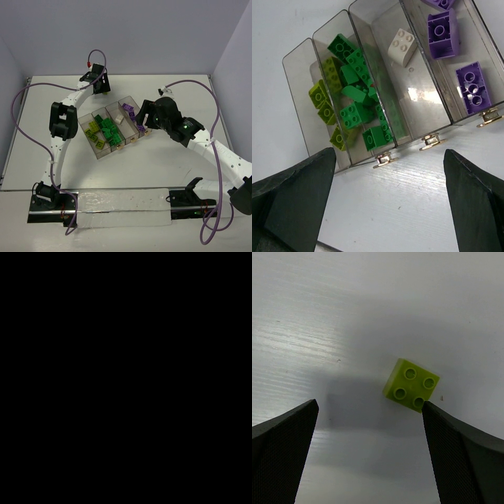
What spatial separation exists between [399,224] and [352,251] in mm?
115

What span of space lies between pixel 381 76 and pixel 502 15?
0.603 feet

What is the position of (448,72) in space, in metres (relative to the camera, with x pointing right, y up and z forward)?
(0.101, 0.078, 0.338)

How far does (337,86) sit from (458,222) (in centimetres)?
32.5

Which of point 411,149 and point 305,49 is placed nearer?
point 411,149

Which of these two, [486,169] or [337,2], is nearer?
[486,169]

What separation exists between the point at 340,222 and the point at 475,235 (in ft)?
1.306

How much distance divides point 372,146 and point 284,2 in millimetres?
383

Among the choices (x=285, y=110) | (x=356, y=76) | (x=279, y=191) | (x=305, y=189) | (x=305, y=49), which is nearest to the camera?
(x=279, y=191)

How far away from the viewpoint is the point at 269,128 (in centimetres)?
55.1

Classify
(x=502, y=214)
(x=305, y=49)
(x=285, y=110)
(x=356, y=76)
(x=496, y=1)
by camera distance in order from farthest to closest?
(x=285, y=110) > (x=305, y=49) > (x=356, y=76) > (x=496, y=1) > (x=502, y=214)

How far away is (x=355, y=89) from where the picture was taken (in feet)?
1.260

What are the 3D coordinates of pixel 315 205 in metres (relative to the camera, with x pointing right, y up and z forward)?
(-0.030, -0.039, 0.118)

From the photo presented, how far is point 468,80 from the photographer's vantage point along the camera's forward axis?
0.311 metres

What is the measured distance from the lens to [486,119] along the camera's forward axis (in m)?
0.277

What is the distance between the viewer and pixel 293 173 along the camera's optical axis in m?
0.102

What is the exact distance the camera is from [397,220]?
38.3 centimetres

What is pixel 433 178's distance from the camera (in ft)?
1.153

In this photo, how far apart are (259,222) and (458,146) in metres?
0.298

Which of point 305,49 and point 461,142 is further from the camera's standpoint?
point 305,49

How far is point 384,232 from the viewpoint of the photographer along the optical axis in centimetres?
39.6

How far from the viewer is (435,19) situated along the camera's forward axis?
303mm

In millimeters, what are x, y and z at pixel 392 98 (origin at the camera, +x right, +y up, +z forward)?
(21, 41, 361)
